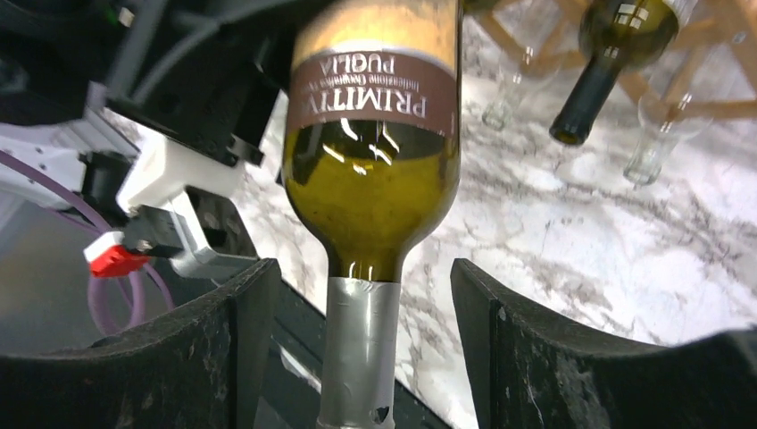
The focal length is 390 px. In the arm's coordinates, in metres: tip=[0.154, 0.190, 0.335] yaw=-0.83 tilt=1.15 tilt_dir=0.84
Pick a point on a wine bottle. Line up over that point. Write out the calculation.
Wine bottle: pixel (371, 142)
Where the gripper would land: (367, 266)
Error right in the picture ~ 0.010 m
Error up in the picture ~ 0.037 m
Picture right, in the arm's axes = (cos(yaw), sin(yaw)) = (cos(-0.83), sin(-0.83)) = (0.675, -0.738)
Picture up, in the arm's axes = (-sin(yaw), cos(yaw)) = (0.738, 0.675)
Move = error right * picture right + error up * picture up = 0.010 * (0.675, -0.738) + 0.037 * (0.738, 0.675) = (0.034, 0.018) m
New position = tip + move = (0.154, 0.190) + (0.034, 0.018) = (0.188, 0.208) m
Length of the move = sqrt(0.034**2 + 0.018**2) = 0.038 m
Lined up before the move (within 0.02 m)? 0.038 >= 0.02, so no
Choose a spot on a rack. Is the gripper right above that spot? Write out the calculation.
Rack: pixel (727, 26)
Where the gripper would land: (367, 266)
Error right in the picture ~ 0.243 m
Error up in the picture ~ 0.196 m
Picture right, in the arm's axes = (cos(yaw), sin(yaw)) = (cos(-0.83), sin(-0.83)) = (0.675, -0.738)
Picture up, in the arm's axes = (-sin(yaw), cos(yaw)) = (0.738, 0.675)
Move = error right * picture right + error up * picture up = 0.243 * (0.675, -0.738) + 0.196 * (0.738, 0.675) = (0.309, -0.047) m
New position = tip + move = (0.154, 0.190) + (0.309, -0.047) = (0.463, 0.143) m
Length of the move = sqrt(0.309**2 + (-0.047)**2) = 0.313 m
Lined up (within 0.02 m)? 0.313 >= 0.02, so no
